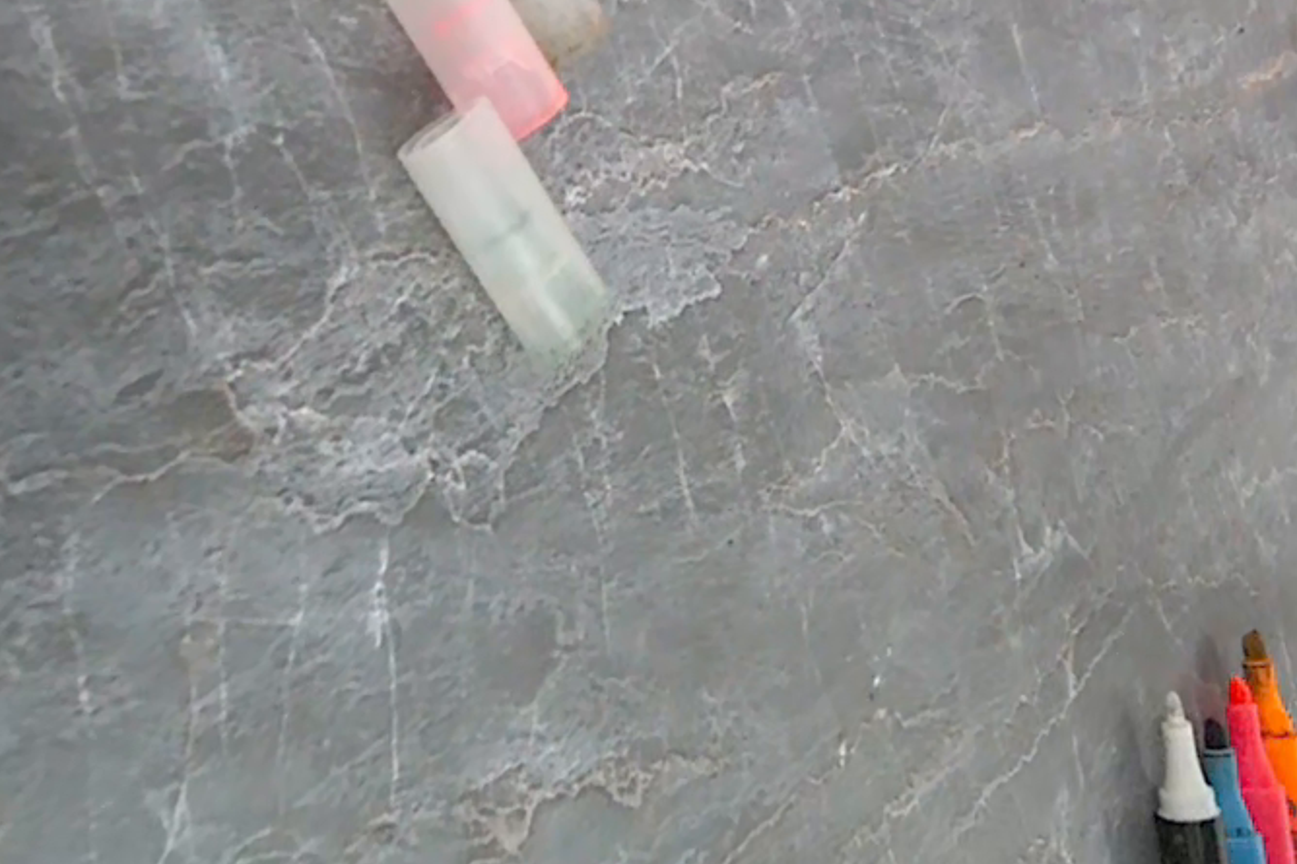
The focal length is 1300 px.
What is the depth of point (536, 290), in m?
0.186
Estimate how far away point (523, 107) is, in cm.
19.1
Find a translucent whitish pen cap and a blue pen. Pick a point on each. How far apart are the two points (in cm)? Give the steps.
Translucent whitish pen cap: pixel (470, 173), depth ≈ 18.2 cm
Blue pen: pixel (1222, 764), depth ≈ 32.7 cm
Difference across the image ≈ 21.2 cm
Depth difference = 32.7 − 18.2 = 14.5 cm
Distance = √(difference across the image² + depth difference²) = √(21.2² + 14.5²) = 25.7 cm
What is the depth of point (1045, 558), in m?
0.301
